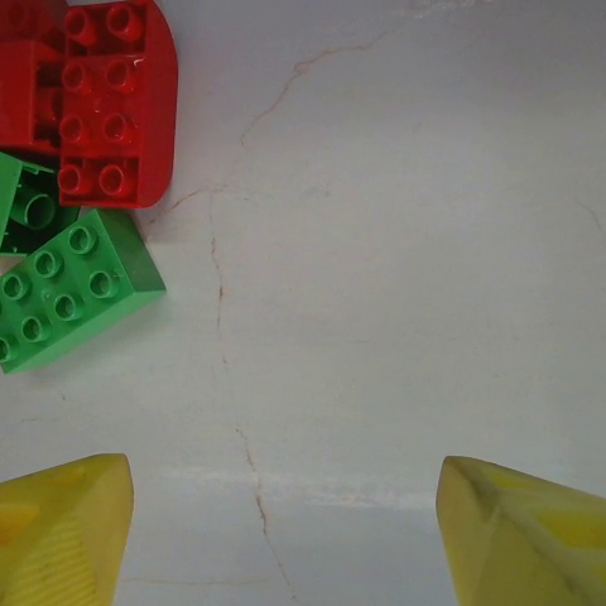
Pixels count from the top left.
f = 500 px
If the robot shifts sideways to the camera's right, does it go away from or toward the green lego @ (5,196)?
away from
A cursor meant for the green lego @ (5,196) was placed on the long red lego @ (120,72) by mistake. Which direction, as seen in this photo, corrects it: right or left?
left
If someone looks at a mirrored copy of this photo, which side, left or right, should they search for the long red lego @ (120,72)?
right
